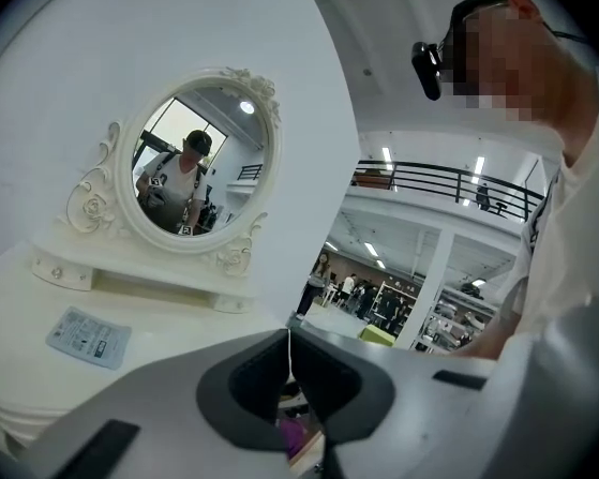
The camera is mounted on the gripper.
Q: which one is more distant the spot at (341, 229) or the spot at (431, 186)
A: spot at (341, 229)
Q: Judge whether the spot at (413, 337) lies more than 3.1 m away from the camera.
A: no
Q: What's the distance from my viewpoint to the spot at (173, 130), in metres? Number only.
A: 0.37
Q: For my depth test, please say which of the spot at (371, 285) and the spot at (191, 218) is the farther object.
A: spot at (371, 285)
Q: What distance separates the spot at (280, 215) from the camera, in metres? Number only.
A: 0.76
